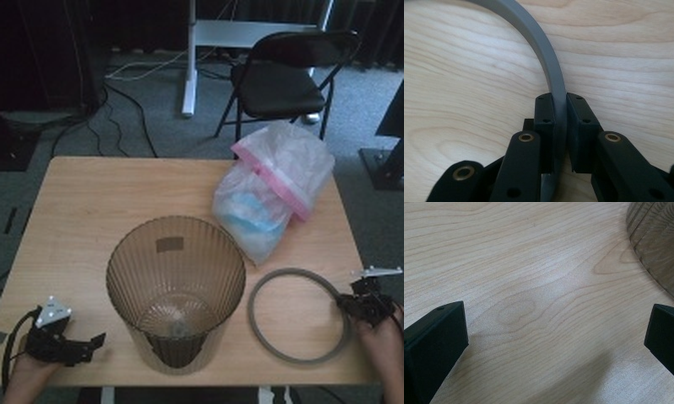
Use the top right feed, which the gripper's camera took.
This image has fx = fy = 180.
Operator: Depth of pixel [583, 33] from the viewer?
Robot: 12.7cm
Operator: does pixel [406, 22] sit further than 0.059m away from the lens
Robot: Yes
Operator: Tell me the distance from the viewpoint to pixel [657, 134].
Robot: 10.8cm
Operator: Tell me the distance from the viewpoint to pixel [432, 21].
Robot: 13.9cm
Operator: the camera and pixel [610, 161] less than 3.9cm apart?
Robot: No
